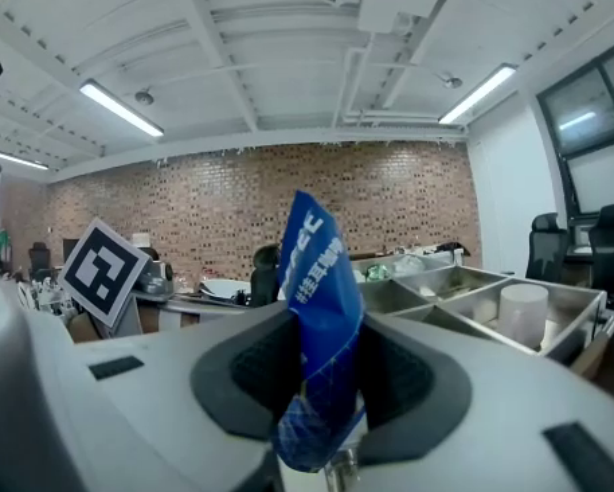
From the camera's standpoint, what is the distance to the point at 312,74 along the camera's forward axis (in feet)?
5.613

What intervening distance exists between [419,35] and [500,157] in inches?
82.02

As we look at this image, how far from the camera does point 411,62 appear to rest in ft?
4.027

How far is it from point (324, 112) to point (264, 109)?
878 mm

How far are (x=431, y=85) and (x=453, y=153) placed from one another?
1.255 metres

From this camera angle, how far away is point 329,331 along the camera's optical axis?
95 mm

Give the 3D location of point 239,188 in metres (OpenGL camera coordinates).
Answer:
(-0.958, 0.773, -2.719)

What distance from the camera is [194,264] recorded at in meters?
2.870

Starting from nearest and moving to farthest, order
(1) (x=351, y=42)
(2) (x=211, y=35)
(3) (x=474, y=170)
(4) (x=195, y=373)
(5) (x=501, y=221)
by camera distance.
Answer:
(4) (x=195, y=373) < (2) (x=211, y=35) < (1) (x=351, y=42) < (5) (x=501, y=221) < (3) (x=474, y=170)

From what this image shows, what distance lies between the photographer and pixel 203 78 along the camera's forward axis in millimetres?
1639

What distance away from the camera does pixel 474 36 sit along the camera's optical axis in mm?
829

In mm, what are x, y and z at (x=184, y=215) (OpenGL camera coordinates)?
(-1834, 388, -2816)

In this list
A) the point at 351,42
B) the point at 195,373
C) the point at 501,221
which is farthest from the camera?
the point at 501,221

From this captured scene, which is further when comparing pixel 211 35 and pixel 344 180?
pixel 344 180

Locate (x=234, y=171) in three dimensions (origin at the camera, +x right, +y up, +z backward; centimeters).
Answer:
(-106.0, 102.8, -270.1)

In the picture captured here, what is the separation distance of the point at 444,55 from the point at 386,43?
66.3cm

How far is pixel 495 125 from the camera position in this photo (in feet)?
5.811

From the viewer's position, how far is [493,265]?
7.779 ft

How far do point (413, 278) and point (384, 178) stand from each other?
2.412 meters

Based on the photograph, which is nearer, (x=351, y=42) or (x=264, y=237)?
(x=351, y=42)

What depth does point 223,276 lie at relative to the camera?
2848 mm

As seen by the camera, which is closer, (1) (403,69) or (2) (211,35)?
(2) (211,35)

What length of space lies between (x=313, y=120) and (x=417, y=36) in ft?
5.958
